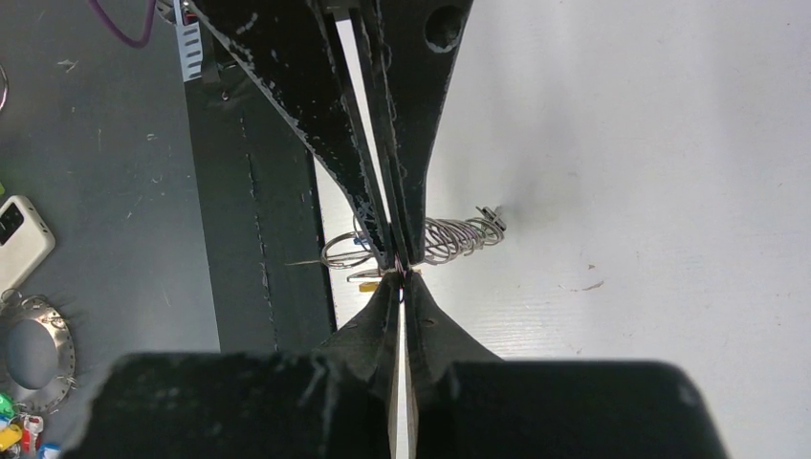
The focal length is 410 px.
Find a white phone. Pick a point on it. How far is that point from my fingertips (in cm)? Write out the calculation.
Where the fingertips would meet: pixel (402, 282), depth ≈ 14.9 cm
White phone: pixel (26, 236), depth ≈ 47.7 cm
Forward = object depth - fingertip depth = 47.7 - 14.9 = 32.8 cm
Right of the fingertips ≈ -44.2 cm
Down from the fingertips ≈ -1.4 cm
Distance = sqrt(forward^2 + right^2 + down^2) = sqrt(32.8^2 + (-44.2)^2 + (-1.4)^2) = 55.1 cm
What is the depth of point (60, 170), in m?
0.475
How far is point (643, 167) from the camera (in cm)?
32.7
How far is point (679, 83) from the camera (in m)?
0.318
